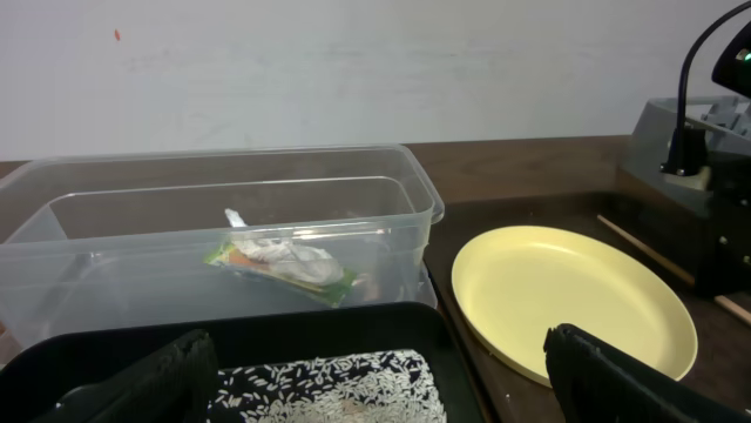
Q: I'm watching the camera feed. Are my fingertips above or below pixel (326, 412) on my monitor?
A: above
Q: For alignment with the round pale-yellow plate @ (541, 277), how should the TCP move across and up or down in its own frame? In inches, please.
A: right 5.9 in / down 5.4 in
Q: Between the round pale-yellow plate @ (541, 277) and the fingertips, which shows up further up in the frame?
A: the round pale-yellow plate @ (541, 277)
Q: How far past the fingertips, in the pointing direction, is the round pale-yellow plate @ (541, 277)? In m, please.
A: 0.219 m
